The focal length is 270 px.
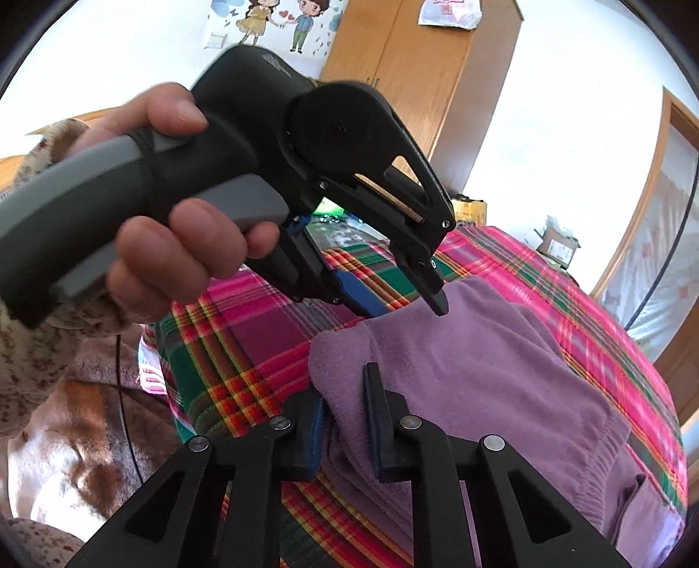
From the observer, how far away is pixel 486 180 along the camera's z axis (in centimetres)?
129.2

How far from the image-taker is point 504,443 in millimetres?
63

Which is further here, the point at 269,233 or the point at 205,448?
the point at 269,233

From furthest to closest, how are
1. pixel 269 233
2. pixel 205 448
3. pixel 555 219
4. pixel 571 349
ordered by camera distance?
pixel 555 219 > pixel 571 349 > pixel 269 233 > pixel 205 448

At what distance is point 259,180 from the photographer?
9.1cm

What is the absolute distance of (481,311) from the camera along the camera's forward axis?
20.6cm

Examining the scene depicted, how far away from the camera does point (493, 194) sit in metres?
1.290

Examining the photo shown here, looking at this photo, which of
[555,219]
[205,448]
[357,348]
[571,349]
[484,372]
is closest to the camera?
[205,448]

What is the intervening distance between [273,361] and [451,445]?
0.345ft

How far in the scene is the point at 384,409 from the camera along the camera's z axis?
8.7 centimetres

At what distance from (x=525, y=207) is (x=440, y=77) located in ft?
2.705

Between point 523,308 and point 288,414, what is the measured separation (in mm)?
237

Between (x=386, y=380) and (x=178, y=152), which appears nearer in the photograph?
(x=178, y=152)

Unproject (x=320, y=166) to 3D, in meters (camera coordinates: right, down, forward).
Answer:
(-0.012, -0.056, 0.102)

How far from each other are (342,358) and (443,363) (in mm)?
73

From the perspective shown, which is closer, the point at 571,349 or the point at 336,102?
the point at 336,102

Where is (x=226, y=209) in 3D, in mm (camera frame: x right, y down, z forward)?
(-39, -29, 76)

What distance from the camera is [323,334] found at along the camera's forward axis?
0.128 meters

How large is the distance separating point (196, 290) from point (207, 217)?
2.4 cm

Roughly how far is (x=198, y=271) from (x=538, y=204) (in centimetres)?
157.8

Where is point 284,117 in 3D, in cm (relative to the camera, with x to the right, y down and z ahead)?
(-2.4, -6.8, 8.1)

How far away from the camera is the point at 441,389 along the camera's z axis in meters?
0.140

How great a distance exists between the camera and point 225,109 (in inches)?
2.99
